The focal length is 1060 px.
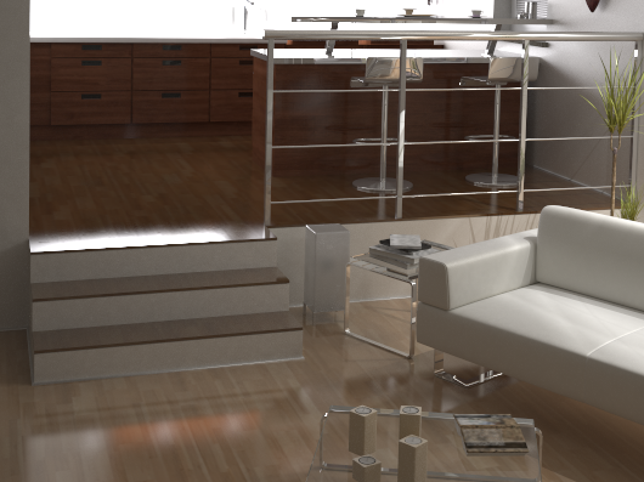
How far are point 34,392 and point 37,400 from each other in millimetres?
84

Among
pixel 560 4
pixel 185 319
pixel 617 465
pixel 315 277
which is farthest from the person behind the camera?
pixel 560 4

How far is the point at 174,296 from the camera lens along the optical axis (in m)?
5.19

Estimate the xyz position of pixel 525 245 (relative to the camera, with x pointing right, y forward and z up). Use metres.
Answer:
(0.95, 5.02, -0.02)

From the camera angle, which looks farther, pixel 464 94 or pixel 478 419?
pixel 464 94

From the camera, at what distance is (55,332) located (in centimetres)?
503

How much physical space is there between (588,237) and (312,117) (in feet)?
8.67

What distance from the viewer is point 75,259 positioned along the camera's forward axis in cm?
526

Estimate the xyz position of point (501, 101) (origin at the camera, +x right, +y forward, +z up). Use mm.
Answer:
(1261, 7405, 973)

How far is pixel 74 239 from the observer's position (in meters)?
5.42

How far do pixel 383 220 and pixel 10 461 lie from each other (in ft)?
8.22

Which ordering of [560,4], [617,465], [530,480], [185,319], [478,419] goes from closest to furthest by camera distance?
[530,480], [478,419], [617,465], [185,319], [560,4]

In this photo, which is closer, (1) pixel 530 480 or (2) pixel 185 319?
(1) pixel 530 480

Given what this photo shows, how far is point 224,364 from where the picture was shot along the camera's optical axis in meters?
5.07

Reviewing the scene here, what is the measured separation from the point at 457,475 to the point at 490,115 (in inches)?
168

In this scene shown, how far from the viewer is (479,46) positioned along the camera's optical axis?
27.3 ft

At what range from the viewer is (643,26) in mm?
6164

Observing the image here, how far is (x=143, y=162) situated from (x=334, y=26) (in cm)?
168

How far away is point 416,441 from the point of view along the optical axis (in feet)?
11.3

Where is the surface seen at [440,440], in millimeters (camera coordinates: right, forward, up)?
(403, 3768, -659)

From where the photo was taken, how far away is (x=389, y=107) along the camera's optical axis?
7.17 meters

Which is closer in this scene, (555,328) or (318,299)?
(555,328)

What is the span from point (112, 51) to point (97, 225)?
2.87 meters
